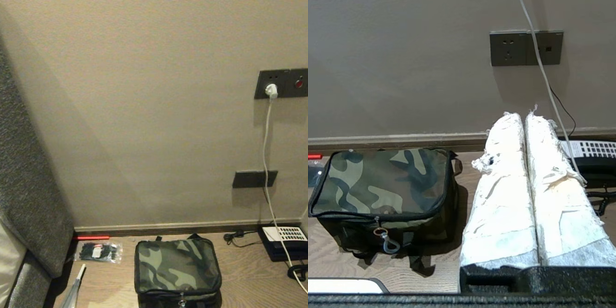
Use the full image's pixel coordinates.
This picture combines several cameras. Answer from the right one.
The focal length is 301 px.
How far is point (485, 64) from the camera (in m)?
0.778
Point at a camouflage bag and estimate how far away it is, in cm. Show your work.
Location: (382, 184)
Edges: (373, 254), (397, 150)
Size in pixels = √((397 - 373)² + (254 - 150)²) = 107 px
Physical size ≈ 27.2 cm
Depth = focal length × physical size / size in pixels = 301 × 27.2 / 107 = 76.5 cm
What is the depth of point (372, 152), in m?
0.774
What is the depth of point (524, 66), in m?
0.778
